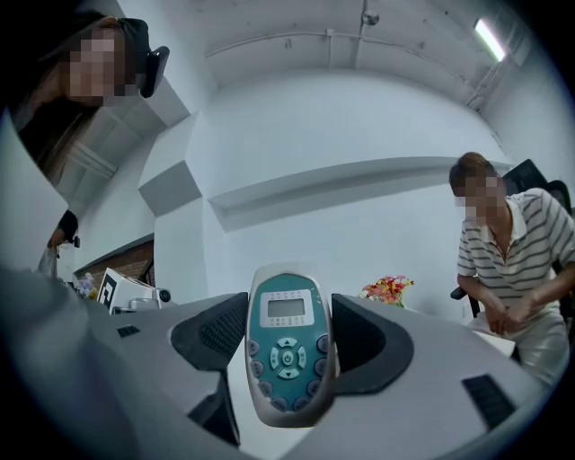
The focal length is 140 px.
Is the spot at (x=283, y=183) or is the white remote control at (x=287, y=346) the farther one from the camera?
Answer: the spot at (x=283, y=183)
